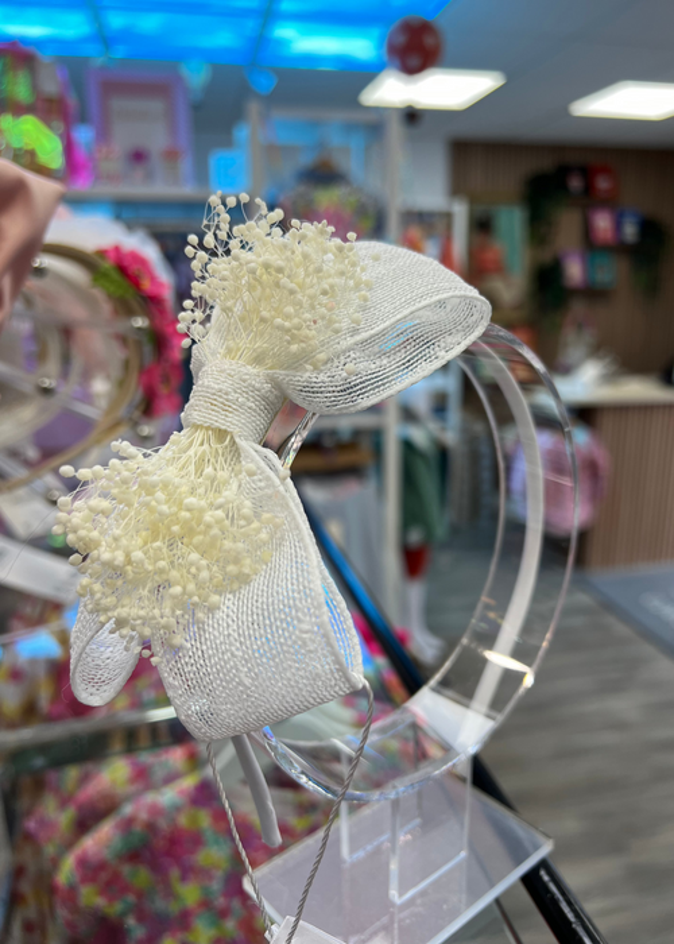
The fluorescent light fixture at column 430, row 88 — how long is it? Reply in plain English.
Probably 0.60 metres.
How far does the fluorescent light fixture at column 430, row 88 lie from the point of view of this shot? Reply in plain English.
It's roughly 3.46 metres from the lens.
